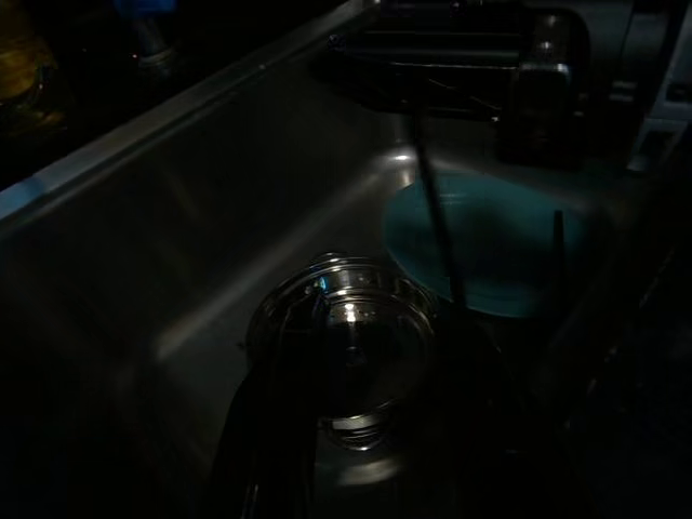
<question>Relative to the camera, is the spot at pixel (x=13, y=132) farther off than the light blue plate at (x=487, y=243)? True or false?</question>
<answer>false</answer>
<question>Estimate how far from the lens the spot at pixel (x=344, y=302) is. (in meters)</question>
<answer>0.395 meters</answer>
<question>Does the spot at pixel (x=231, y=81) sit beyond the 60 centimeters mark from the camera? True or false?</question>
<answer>false</answer>
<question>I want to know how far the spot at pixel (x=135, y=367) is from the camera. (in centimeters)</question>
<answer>39.3 centimeters</answer>
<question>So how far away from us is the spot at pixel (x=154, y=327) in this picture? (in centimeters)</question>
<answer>41.1 centimeters</answer>
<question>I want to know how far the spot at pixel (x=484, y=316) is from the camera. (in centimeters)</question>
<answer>39.2 centimeters</answer>
